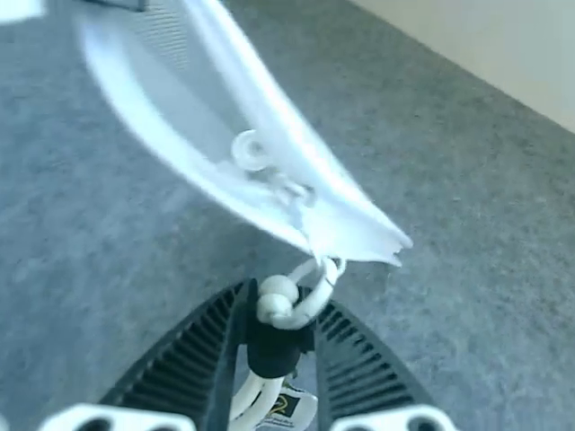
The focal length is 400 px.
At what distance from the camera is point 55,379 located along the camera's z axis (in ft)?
0.689

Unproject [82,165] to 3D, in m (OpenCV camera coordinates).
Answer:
(-0.159, -0.037, 0.301)

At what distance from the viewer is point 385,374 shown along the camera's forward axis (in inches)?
3.42

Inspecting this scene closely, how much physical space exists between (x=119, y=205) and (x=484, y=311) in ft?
0.836

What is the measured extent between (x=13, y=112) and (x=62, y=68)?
0.222ft

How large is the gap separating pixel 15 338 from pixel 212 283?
0.108 metres

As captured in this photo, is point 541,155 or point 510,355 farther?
point 541,155

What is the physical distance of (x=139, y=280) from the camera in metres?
0.249

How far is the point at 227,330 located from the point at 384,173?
25.4cm

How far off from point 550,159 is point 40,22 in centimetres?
51.5

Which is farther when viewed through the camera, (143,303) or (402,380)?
(143,303)

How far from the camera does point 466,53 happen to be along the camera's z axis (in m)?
0.466

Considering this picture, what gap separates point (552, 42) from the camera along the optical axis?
1.284 ft

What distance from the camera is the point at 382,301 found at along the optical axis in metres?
0.259

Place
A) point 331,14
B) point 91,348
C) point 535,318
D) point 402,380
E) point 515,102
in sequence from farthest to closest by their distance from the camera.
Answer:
point 331,14
point 515,102
point 535,318
point 91,348
point 402,380

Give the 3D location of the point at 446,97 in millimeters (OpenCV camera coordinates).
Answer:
(150, -119, 409)

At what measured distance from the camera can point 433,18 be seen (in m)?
0.480

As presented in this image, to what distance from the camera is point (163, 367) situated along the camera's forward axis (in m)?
0.086

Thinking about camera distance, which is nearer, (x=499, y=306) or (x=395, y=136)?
(x=499, y=306)

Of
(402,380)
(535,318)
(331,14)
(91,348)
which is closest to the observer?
(402,380)

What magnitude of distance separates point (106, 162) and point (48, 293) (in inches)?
4.24

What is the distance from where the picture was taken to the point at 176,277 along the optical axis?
0.829 ft

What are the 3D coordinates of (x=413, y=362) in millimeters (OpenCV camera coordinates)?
(68, 85, 237)
